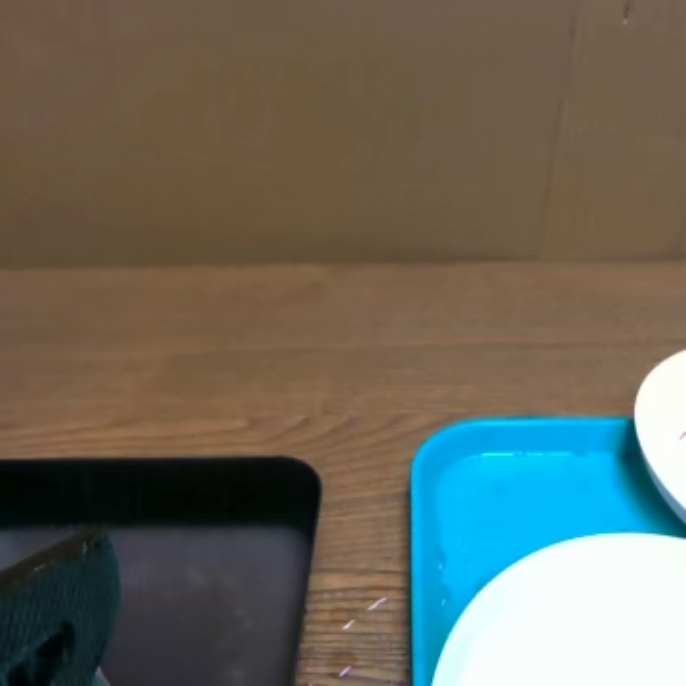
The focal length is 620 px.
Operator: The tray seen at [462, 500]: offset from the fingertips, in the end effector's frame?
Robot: 2.4 cm right / 14.8 cm down / 19.0 cm forward.
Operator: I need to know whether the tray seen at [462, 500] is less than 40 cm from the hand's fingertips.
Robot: Yes.
